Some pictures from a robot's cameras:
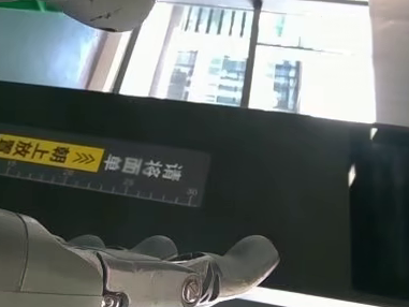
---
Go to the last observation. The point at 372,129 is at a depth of 0.34m.
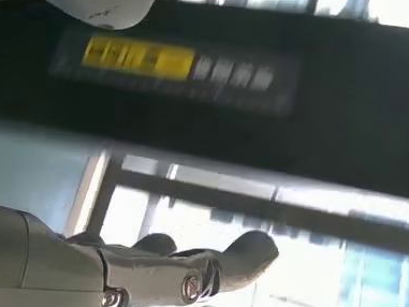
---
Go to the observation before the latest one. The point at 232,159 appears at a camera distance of 0.32m.
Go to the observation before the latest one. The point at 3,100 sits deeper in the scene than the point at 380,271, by 0.06m.
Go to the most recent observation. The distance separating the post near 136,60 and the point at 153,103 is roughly 0.04m.
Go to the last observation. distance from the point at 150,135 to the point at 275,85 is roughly 0.09m
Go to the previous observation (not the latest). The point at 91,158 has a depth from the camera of 0.32m.
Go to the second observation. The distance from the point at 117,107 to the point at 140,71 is 0.03m.
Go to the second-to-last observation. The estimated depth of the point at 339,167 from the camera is 0.32m.
